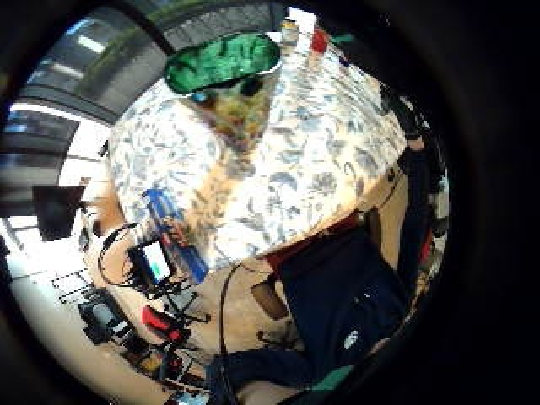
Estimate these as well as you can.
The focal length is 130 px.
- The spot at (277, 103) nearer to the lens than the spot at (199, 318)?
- yes
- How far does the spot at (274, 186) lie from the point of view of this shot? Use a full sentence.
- The camera is separated from the spot at (274, 186) by 32.2 centimetres.
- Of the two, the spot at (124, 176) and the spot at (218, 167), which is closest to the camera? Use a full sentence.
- Of the spot at (124, 176) and the spot at (218, 167), the camera is closer to the spot at (218, 167).
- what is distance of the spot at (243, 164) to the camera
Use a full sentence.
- The spot at (243, 164) sits 33.3 centimetres from the camera.
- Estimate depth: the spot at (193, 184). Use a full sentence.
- The range from the camera to the spot at (193, 184) is 36.1 centimetres.
